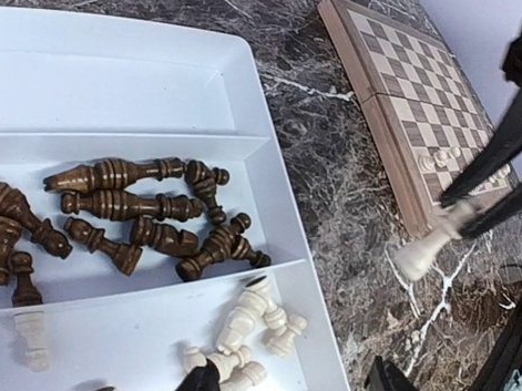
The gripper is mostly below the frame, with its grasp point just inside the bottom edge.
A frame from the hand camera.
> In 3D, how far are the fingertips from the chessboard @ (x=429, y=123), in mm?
around 378 millimeters
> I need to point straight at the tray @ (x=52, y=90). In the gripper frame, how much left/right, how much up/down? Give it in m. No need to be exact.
left by 0.14 meters; up by 0.06 meters
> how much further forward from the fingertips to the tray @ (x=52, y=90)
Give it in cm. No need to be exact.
around 14 centimeters
